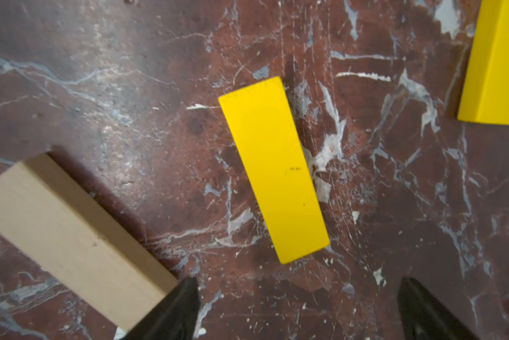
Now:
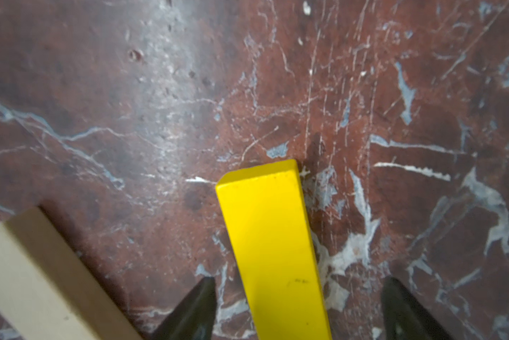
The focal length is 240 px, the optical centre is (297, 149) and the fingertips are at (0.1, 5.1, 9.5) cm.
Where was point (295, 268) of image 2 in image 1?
[289, 158]
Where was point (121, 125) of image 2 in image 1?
[123, 65]
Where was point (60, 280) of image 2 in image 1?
[82, 212]
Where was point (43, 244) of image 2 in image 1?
[61, 183]
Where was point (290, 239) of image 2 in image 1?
[283, 133]
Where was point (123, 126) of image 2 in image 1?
[125, 65]
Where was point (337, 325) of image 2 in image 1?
[325, 215]
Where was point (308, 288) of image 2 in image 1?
[301, 173]
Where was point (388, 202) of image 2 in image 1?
[350, 104]
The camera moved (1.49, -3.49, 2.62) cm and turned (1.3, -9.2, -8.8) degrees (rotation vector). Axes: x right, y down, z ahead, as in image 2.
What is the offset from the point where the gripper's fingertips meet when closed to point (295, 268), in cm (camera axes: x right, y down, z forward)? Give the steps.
Same point in image 1: (289, 158)
Lens distortion: small
Corrected for the turn = (289, 158) rotated by (-1.3, 9.2, 8.8) degrees = (326, 165)
Shift in y = 165 − 268 = -103 px
Pixels from centre = 165 − 149 = 16 px
Depth = (focal length × move down − pixels from centre × move ahead) / shift = (240 × (-3.49) − 16 × 2.62) / (-103) = (-837.6 − 41.92) / (-103) = -879.52 / (-103) = 8.5 cm
Right of the camera ≈ -0.1 cm
Down from the camera ≈ 4.0 cm
From the fingertips = (right, down, depth) − fingertips = (-0.1, 4.0, 8.5) − (0.1, 5.1, 9.5) = (-0.2, -1.1, -1.0) cm
Between the fingers? maybe
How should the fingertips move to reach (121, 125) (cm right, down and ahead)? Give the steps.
Same point in image 1: (123, 65)
Lens distortion: small
Corrected for the turn = (123, 65) rotated by (-1.3, 9.2, 8.8) degrees = (190, 58)
Shift in x = 190 − 121 = 69 px
Pixels from centre = 190 − 297 = -107 px
Depth = (focal length × move right − pixels from centre × move ahead) / shift = (240 × 1.49 − (-107) × 2.62) / 69 = (357.6 − (-280.34)) / 69 = 637.94 / 69 = 9.2 cm
Right of the camera = (x − centre x) × depth / focal length = (121 − 297) × 9.2 / 240 = -6.7 cm
Down from the camera = (y − centre y) × depth / focal length = (125 − 149) × 9.2 / 240 = -0.9 cm
From the fingertips = (right, down, depth) − fingertips = (-6.7, -0.9, 9.2) − (0.1, 5.1, 9.5) = (-6.8, -6.0, -0.3) cm
Between the fingers? no
